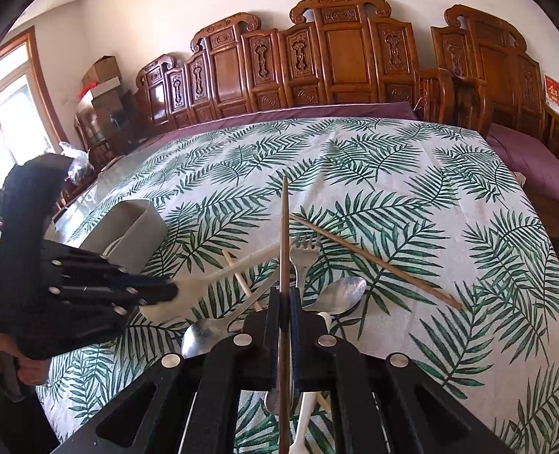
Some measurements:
| farther from viewpoint point (102,251) vs point (90,180) | point (90,180) |
| deeper of point (403,89) and point (271,347) | point (403,89) |
| point (97,333) → point (271,347) length | 9.8 centimeters |
